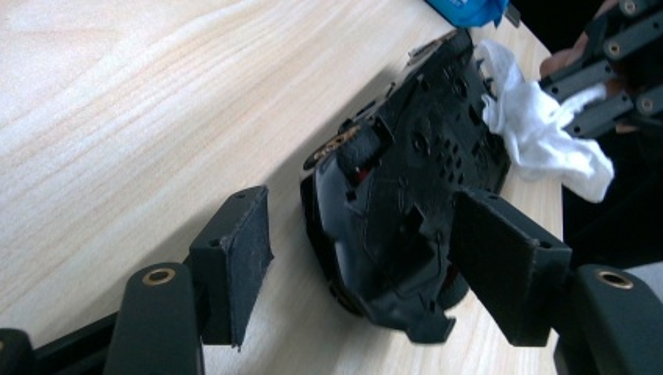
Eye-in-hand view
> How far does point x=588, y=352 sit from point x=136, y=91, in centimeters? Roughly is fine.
~13 centimeters.
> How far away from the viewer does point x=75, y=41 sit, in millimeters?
~106 millimeters.
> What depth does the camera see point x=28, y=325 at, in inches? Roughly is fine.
~3 inches.
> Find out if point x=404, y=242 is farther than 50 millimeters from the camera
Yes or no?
Yes.
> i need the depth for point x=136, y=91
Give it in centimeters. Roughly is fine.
~11 centimeters.
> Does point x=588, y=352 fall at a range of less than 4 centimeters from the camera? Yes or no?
No.
